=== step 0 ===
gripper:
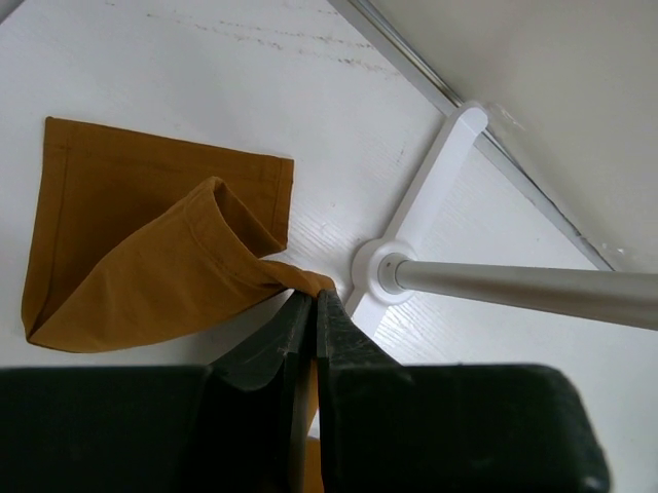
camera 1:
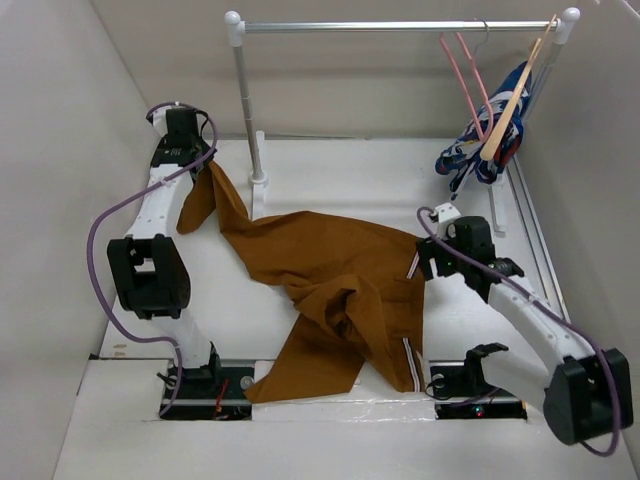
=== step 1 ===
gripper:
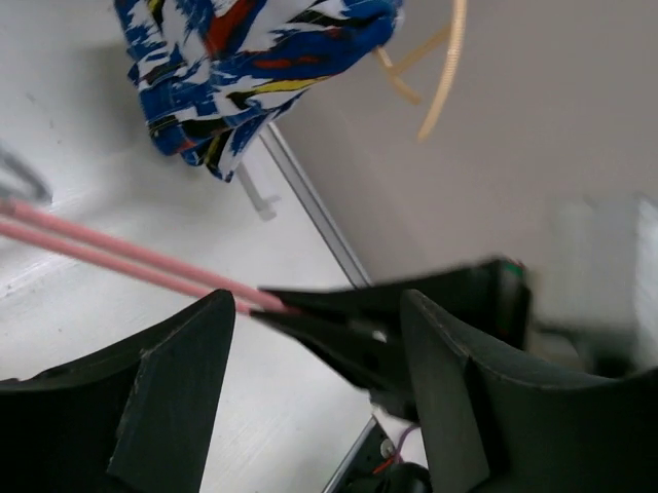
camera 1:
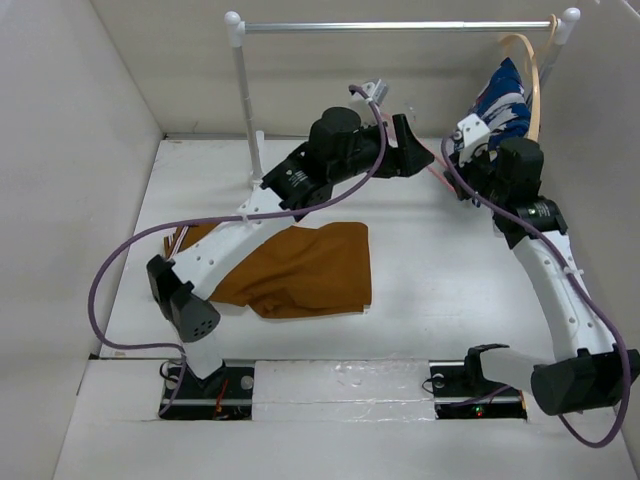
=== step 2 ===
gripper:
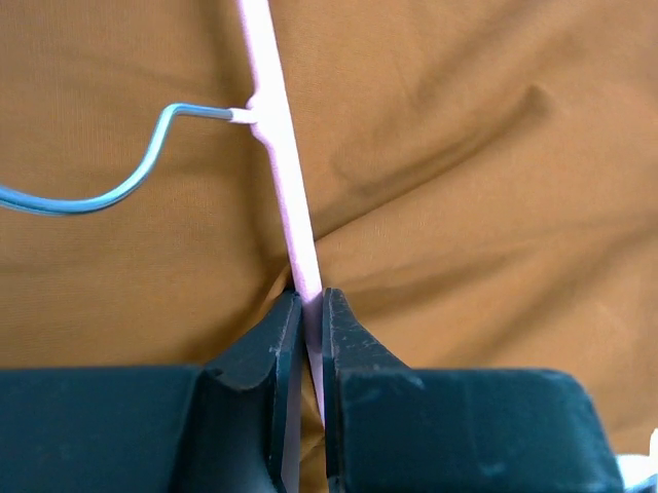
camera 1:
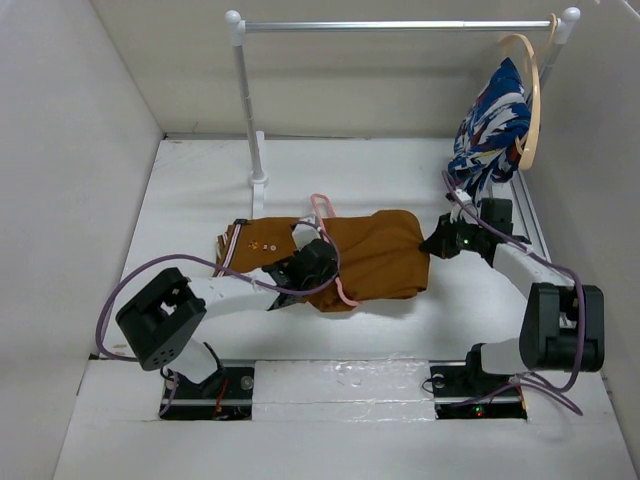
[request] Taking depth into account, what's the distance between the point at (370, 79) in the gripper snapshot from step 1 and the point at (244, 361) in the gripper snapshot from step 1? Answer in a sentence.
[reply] The point at (370, 79) in the gripper snapshot from step 1 and the point at (244, 361) in the gripper snapshot from step 1 are 0.416 m apart.
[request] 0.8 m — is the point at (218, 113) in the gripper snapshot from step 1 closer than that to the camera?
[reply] Yes
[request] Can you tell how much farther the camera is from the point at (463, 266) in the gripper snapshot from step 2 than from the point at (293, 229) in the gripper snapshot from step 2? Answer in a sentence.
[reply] The distance from the camera to the point at (463, 266) in the gripper snapshot from step 2 exceeds that to the point at (293, 229) in the gripper snapshot from step 2 by 0.034 m.
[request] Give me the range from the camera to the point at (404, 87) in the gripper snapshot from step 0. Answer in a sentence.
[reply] The depth of the point at (404, 87) in the gripper snapshot from step 0 is 0.387 m.
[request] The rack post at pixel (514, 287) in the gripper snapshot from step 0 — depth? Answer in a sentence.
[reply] The range from the camera to the rack post at pixel (514, 287) in the gripper snapshot from step 0 is 0.219 m.
